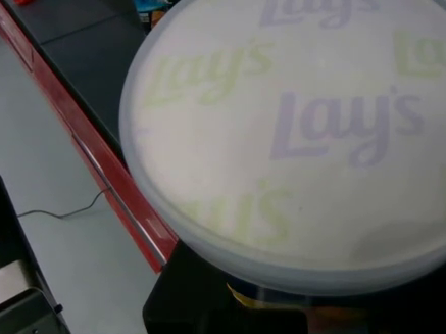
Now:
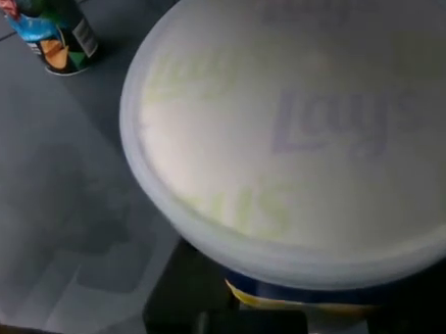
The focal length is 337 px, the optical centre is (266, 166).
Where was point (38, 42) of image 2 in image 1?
[150, 12]
